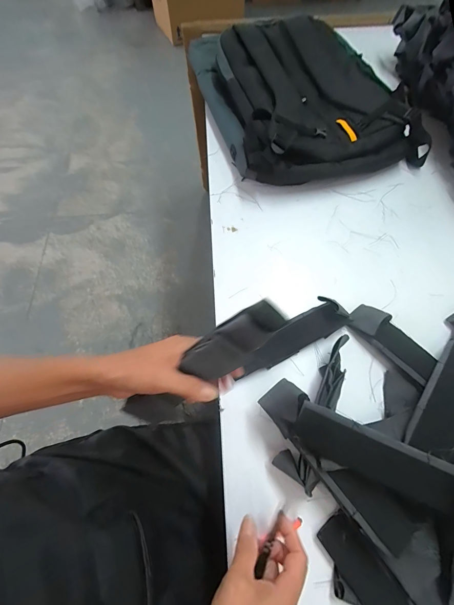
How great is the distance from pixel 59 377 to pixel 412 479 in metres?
0.363

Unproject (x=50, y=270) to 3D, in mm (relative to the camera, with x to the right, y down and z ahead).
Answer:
(-866, -157, 1492)

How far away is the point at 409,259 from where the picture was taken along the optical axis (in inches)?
20.64

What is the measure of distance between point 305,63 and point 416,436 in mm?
812

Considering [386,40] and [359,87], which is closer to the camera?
[359,87]

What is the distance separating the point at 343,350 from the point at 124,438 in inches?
13.61

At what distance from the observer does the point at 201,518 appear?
42.4cm

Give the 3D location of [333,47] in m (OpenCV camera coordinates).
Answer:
(0.246, -0.589, 0.702)

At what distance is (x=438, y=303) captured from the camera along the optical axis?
483 millimetres

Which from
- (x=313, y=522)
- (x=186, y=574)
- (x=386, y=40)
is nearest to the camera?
(x=313, y=522)

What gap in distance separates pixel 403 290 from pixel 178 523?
48.5 centimetres

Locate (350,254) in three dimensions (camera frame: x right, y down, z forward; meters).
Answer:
(0.213, -0.083, 0.524)

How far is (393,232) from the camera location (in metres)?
0.548

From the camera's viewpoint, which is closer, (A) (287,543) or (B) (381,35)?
(A) (287,543)

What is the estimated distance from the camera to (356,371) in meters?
0.425

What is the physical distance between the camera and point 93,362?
281 millimetres

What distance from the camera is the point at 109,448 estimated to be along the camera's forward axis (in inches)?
17.01

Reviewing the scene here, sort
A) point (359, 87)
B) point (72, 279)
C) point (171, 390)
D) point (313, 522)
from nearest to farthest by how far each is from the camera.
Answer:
point (171, 390) → point (313, 522) → point (359, 87) → point (72, 279)

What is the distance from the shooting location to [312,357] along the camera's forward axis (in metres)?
0.439

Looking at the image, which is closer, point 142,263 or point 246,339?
point 246,339

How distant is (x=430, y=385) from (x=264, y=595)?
29.5 centimetres

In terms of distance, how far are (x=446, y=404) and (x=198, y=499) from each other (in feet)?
1.150

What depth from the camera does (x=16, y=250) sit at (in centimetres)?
168.1
